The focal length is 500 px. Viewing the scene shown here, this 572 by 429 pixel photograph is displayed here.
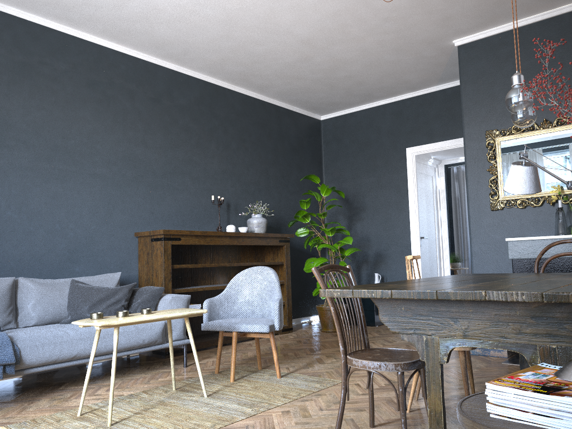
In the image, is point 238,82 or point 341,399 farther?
point 238,82

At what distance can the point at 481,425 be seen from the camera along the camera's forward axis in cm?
113

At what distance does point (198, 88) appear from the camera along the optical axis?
5610mm

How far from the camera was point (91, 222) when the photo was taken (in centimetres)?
449

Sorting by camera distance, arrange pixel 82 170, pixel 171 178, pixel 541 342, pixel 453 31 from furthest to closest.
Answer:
pixel 171 178
pixel 453 31
pixel 82 170
pixel 541 342

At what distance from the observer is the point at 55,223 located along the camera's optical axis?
423 centimetres

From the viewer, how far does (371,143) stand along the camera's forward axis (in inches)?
271

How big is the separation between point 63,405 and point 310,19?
143 inches

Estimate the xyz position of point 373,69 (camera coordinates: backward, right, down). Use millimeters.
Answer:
(-5667, 1007, -1749)

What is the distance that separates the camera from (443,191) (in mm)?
7152

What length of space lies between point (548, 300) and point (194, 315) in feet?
7.32

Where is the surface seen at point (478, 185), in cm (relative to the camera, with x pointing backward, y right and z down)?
(-480, 187, -36)

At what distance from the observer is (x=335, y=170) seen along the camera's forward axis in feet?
23.8

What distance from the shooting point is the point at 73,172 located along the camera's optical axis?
4.39m

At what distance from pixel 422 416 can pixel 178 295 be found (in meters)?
2.23

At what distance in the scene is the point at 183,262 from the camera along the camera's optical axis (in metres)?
5.20

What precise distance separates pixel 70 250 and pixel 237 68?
2.65 meters

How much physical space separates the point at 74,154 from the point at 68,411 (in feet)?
7.75

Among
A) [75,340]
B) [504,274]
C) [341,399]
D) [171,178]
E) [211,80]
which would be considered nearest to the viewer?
[341,399]

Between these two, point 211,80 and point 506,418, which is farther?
point 211,80

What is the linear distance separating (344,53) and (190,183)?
7.04 ft

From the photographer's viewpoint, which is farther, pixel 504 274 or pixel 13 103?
pixel 13 103

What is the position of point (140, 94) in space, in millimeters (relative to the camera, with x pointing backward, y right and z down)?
(-5001, -1469, -1295)
